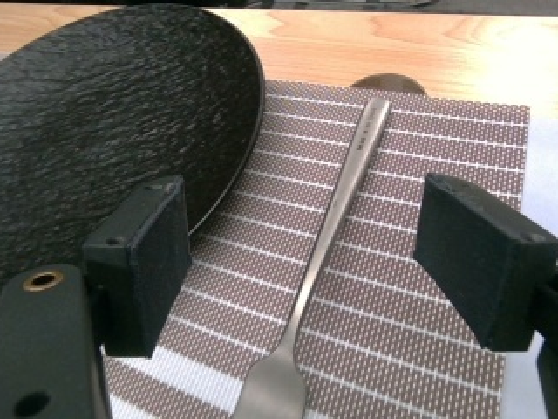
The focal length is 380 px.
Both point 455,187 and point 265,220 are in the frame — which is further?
point 265,220

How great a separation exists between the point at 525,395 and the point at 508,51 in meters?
0.181

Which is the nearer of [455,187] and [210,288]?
[455,187]

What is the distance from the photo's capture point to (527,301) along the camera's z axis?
0.243ft

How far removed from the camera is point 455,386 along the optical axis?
0.121 m

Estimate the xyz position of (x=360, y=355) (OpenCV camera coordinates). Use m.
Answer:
(0.028, 0.051, 0.132)

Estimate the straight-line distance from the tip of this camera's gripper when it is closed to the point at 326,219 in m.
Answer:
0.045

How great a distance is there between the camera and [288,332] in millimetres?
140

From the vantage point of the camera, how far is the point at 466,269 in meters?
0.085

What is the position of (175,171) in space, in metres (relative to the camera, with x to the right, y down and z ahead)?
(-0.050, -0.018, 0.181)

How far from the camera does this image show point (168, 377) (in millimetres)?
143

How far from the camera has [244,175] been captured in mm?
186

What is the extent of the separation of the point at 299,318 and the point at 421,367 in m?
0.045

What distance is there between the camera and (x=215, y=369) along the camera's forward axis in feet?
0.461

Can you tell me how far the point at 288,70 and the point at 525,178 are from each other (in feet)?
0.488

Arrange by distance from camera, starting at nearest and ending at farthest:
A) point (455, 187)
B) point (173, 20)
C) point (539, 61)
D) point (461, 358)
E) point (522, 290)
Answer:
point (522, 290) < point (455, 187) < point (461, 358) < point (539, 61) < point (173, 20)

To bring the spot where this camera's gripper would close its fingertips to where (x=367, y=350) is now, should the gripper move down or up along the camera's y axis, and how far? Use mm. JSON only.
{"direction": "down", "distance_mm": 41}

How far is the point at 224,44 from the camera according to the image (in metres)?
0.203

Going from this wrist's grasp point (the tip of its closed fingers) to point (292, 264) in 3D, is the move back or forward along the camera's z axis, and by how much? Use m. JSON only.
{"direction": "forward", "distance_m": 0.043}

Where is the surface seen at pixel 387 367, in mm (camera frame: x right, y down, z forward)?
(37, 54, 128)

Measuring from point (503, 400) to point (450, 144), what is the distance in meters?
0.102

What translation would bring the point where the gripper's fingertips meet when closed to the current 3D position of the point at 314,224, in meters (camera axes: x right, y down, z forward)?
(0.007, -0.002, 0.050)

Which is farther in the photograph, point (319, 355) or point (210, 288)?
point (210, 288)

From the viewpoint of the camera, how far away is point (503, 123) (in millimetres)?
167

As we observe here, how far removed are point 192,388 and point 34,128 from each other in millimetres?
182

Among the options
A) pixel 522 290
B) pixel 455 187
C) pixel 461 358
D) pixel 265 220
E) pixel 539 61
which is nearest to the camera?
pixel 522 290
